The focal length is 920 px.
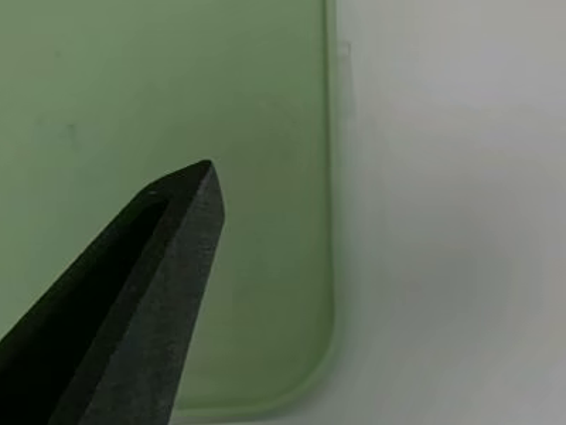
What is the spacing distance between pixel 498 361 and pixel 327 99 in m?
0.12

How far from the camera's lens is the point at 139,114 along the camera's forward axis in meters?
0.38

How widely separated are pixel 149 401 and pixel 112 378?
0.036 feet

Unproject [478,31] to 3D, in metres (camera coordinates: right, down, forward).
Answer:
(0.077, -0.071, 0.352)

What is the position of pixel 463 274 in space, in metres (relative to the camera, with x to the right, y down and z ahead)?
(0.067, 0.023, 0.333)

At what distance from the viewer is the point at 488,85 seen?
346mm

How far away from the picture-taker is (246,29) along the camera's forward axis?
377mm

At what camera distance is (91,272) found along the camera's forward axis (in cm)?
10.1

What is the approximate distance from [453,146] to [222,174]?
8.9 centimetres

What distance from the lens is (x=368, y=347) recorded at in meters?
0.34

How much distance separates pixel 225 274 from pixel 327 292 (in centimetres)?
4.0

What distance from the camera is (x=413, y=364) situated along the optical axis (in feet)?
1.09

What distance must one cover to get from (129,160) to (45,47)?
0.201 feet

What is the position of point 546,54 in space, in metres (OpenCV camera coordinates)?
(0.101, -0.061, 0.343)

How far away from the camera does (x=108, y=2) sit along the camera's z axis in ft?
1.30

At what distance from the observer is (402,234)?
0.34 metres

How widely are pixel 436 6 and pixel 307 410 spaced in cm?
16.2

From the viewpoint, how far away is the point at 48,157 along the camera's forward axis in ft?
1.27
